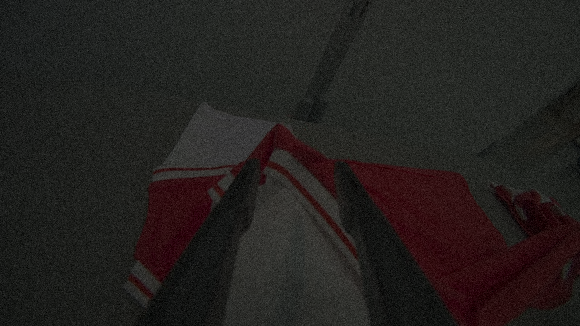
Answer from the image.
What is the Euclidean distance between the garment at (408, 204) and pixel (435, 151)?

My estimate is 21.4 cm.

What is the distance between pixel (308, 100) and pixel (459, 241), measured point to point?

About 47.5 cm, straight-line.

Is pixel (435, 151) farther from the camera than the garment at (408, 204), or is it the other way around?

Pixel (435, 151) lies farther out.

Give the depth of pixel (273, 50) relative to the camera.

Maybe 50.9 cm.

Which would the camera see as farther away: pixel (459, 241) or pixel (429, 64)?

That's pixel (429, 64).

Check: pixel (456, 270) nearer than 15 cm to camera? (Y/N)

N

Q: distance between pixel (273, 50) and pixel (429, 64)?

Close to 45.0 cm.

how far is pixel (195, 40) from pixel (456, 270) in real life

Around 57.3 cm.

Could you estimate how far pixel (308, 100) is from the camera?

62.1 cm.

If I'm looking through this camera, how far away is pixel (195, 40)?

Around 46.3 cm.

